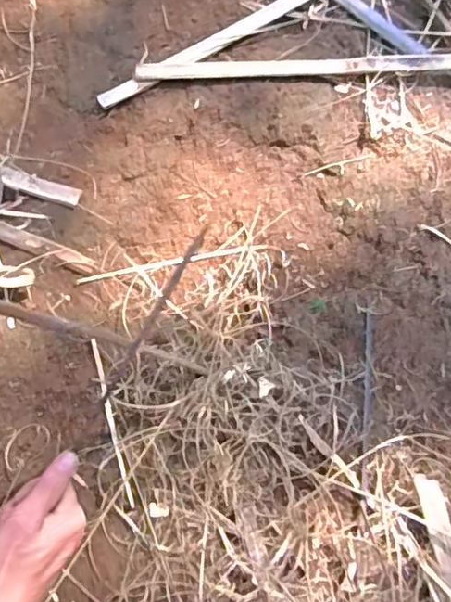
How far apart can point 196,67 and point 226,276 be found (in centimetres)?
36.7

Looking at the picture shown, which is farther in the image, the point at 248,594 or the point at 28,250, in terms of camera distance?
the point at 28,250

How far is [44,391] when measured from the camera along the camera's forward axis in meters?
0.788

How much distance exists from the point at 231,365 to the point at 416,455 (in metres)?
0.267

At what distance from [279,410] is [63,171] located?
0.490m

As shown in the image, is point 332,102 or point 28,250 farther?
point 332,102

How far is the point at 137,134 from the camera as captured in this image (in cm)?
92.4

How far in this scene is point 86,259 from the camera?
85.0cm

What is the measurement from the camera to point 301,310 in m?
0.865

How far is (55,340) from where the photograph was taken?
809mm

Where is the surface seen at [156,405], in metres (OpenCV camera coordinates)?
(-0.094, 0.139, 0.791)

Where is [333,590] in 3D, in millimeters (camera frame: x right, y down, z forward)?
(125, 336, 709)

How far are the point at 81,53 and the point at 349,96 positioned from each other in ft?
1.496

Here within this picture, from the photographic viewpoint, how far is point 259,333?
83.7 centimetres

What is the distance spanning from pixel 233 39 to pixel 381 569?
816 millimetres

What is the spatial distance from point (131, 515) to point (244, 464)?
0.511 ft

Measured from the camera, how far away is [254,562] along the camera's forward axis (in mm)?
710

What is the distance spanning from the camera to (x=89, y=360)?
31.76 inches

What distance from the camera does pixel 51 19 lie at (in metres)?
0.980

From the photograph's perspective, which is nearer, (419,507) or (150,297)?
(419,507)

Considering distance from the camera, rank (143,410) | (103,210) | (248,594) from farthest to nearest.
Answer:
1. (103,210)
2. (143,410)
3. (248,594)

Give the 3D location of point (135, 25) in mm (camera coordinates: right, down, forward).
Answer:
(-156, -476, 990)

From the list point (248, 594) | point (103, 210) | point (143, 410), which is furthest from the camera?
point (103, 210)
